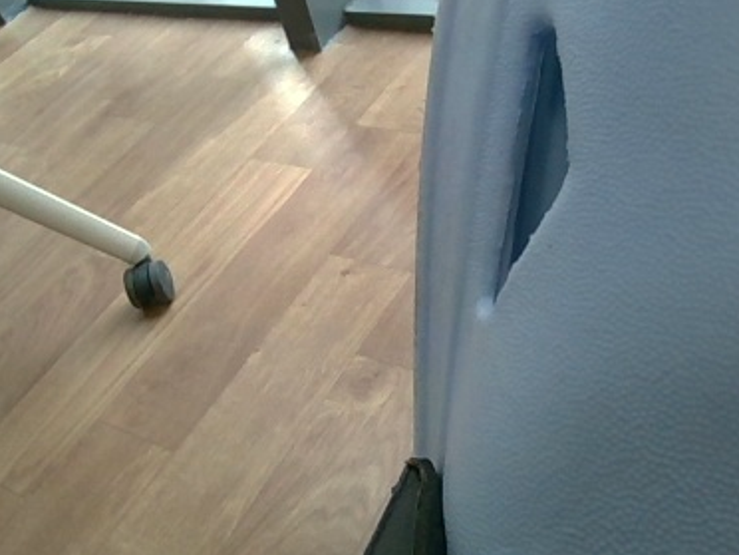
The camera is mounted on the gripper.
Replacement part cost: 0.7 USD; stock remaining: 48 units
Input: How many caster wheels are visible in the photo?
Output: There is one caster wheel visible.
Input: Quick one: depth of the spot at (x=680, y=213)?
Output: Approximately 6.5cm.
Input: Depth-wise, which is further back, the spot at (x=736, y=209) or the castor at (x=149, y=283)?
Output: The castor.
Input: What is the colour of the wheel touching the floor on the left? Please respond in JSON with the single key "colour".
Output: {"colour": "black"}
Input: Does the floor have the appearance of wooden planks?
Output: Yes, the floor has the appearance of wooden planks.
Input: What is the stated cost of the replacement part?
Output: The stated cost of the replacement part is 0.7 USD.
